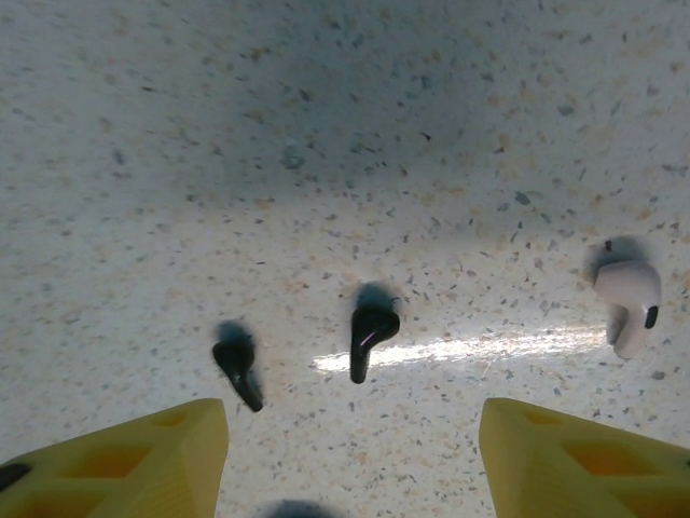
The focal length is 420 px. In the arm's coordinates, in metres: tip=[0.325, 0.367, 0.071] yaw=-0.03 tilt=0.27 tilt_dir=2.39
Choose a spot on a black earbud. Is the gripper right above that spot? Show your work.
Black earbud: pixel (370, 332)
Where the gripper would land: (381, 328)
Offset right in the picture ≈ -0.003 m
Offset up in the picture ≈ -0.001 m
Picture right, in the arm's axes = (cos(yaw), sin(yaw)) = (cos(-0.03), sin(-0.03)) = (1.000, -0.030)
Picture up, in the arm's axes = (-sin(yaw), cos(yaw)) = (0.030, 1.000)
Move = offset right * picture right + offset up * picture up = -0.003 * (1.000, -0.030) + (-0.001) * (0.030, 1.000) = (-0.003, -0.001) m
New position = tip + move = (0.325, 0.367) + (-0.003, -0.001) = (0.322, 0.366) m
Distance to move = sqrt((-0.003)^2 + (-0.001)^2) = 0.003 m
Lined up (within 0.02 m)? 0.003 < 0.02, so yes
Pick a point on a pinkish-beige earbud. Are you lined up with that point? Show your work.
Pinkish-beige earbud: pixel (628, 302)
Where the gripper would land: (381, 328)
Offset right in the picture ≈ 0.072 m
Offset up in the picture ≈ 0.014 m
Picture right, in the arm's axes = (cos(yaw), sin(yaw)) = (cos(-0.03), sin(-0.03)) = (1.000, -0.030)
Picture up, in the arm's axes = (-sin(yaw), cos(yaw)) = (0.030, 1.000)
Move = offset right * picture right + offset up * picture up = 0.072 * (1.000, -0.030) + 0.014 * (0.030, 1.000) = (0.072, 0.012) m
New position = tip + move = (0.325, 0.367) + (0.072, 0.012) = (0.397, 0.379) m
Distance to move = sqrt(0.072^2 + 0.012^2) = 0.073 m
Lined up (within 0.02 m)? 0.073 >= 0.02, so no
